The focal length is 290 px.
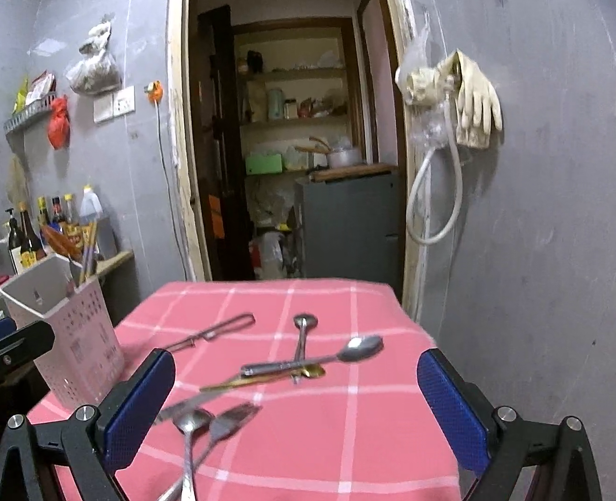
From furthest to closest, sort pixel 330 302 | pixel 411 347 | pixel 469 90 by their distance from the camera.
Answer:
pixel 469 90
pixel 330 302
pixel 411 347

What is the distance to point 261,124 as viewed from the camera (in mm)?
1949

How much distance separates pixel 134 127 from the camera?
730 mm

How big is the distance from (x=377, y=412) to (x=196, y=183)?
82.5 cm

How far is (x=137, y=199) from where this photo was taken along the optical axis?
80.2cm

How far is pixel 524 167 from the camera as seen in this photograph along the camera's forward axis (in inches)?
18.46

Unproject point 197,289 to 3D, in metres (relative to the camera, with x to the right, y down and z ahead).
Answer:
(-0.204, 0.071, 0.506)

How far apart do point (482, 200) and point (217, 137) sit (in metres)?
1.39

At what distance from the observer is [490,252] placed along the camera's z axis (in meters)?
0.64

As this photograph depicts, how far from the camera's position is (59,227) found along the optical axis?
0.75 metres

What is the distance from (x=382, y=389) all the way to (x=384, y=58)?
1628 mm

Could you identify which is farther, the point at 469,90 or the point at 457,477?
the point at 469,90

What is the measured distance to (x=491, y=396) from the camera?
1.907ft

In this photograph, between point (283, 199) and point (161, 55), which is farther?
point (283, 199)

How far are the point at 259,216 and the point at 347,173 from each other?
1.09 m

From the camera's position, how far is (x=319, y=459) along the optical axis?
0.632ft

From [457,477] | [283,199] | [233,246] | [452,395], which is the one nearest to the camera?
[452,395]

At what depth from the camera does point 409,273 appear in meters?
0.94

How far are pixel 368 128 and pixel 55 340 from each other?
6.466ft

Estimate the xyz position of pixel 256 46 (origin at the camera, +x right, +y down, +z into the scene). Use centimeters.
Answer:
(-35.6, -154.2, 176.1)

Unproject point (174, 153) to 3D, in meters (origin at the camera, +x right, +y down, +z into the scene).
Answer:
(-0.398, -0.297, 0.774)

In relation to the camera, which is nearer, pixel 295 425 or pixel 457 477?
pixel 457 477

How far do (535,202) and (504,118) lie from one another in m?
0.21
